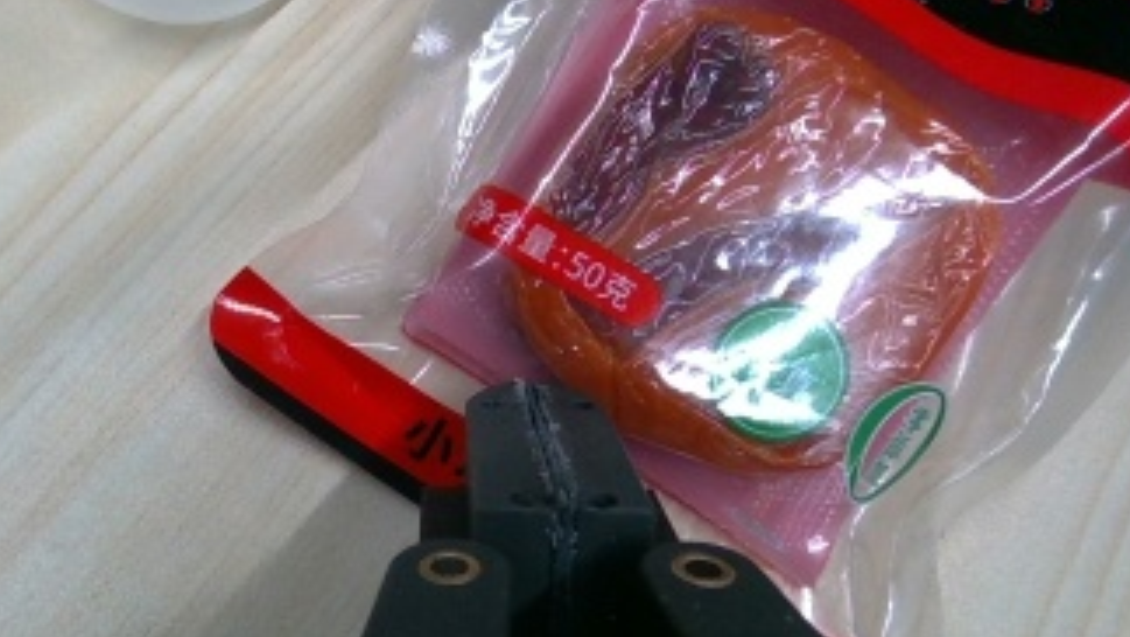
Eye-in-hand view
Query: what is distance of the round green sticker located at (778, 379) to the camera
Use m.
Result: 0.110 meters from the camera.
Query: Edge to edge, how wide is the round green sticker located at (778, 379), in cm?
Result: Maybe 2.0 centimeters.
